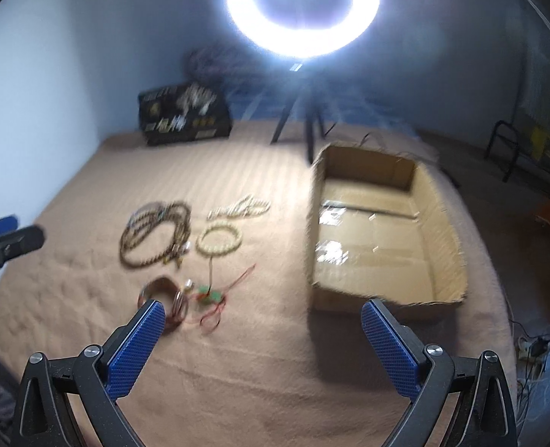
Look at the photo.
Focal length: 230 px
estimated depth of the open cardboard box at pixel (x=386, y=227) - 12.1 inches
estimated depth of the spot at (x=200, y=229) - 12.8 inches
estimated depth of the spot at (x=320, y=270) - 10.4 inches
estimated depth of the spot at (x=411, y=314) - 7.3 inches
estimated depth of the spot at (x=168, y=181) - 16.6 inches
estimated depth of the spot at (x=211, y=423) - 5.9 inches
